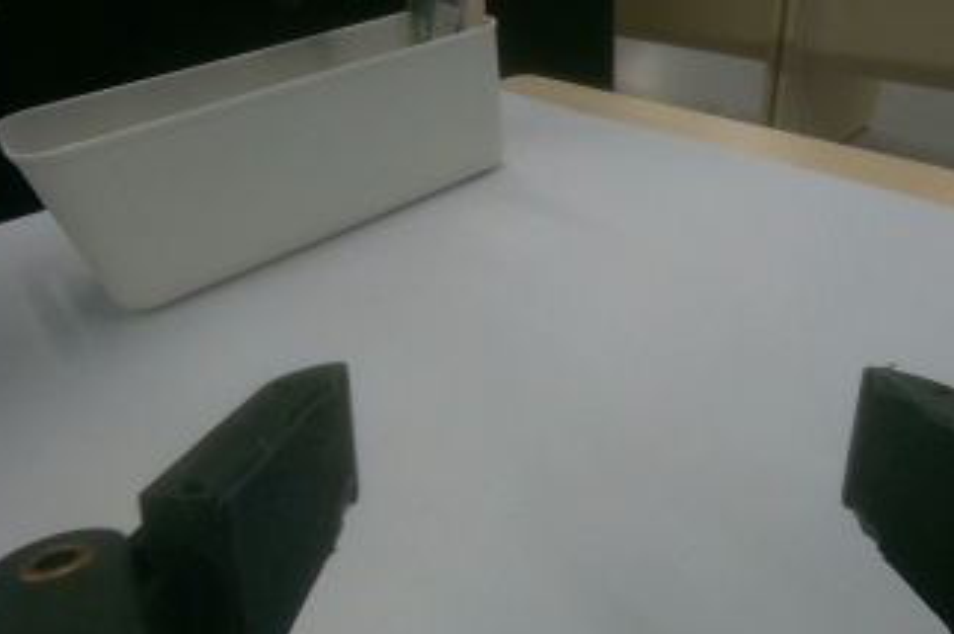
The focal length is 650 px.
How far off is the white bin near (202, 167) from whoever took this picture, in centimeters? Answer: The camera is 33.4 cm from the white bin near (202, 167).
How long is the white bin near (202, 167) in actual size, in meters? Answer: About 0.256 m.
